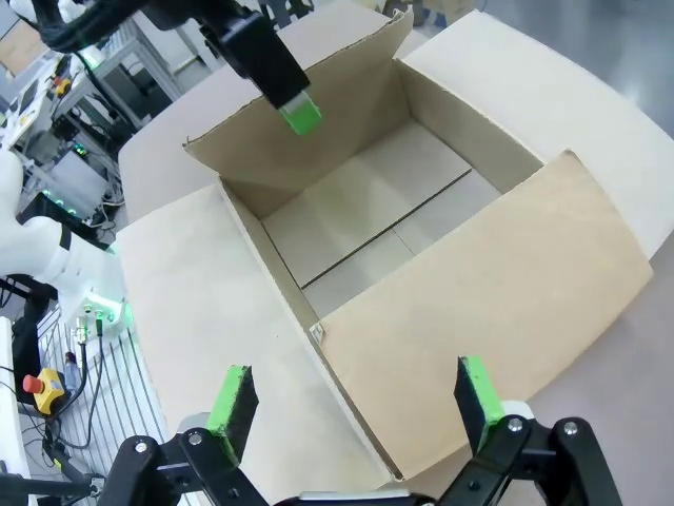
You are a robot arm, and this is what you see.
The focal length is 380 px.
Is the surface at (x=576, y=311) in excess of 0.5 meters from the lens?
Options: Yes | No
No
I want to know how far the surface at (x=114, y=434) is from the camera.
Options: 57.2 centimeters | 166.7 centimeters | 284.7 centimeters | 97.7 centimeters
57.2 centimeters
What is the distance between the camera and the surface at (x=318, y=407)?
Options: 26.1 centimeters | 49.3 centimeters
26.1 centimeters
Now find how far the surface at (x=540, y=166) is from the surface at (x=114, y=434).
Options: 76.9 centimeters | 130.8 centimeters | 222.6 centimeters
76.9 centimeters
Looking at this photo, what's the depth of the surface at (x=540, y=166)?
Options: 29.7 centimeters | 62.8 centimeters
29.7 centimeters
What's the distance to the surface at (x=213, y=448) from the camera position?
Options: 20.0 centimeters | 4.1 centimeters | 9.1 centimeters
9.1 centimeters
